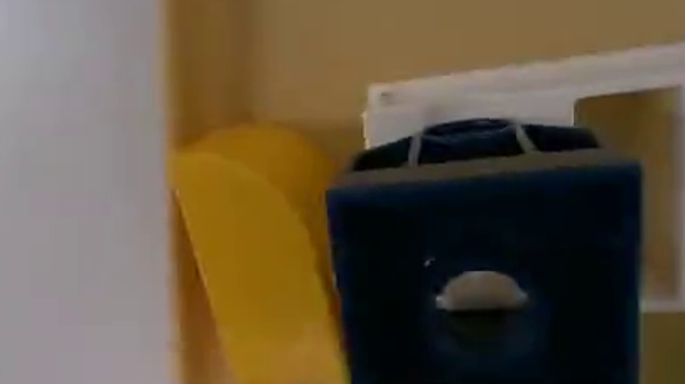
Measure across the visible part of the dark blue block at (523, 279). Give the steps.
Real size: about 4.2 cm
Edge pixels: (336, 279), (638, 279)
Size in the image = 638 - 336 = 302 px
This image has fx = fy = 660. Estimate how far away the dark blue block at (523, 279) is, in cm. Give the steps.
Depth = focal length * real size / size in the image = 660 * 4.2 / 302 = 9.2 cm
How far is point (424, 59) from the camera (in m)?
0.12
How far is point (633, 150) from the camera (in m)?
0.11
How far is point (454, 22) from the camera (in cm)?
11.4
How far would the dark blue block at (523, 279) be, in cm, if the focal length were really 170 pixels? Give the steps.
Depth = focal length * real size / size in the image = 170 * 4.2 / 302 = 2.4 cm
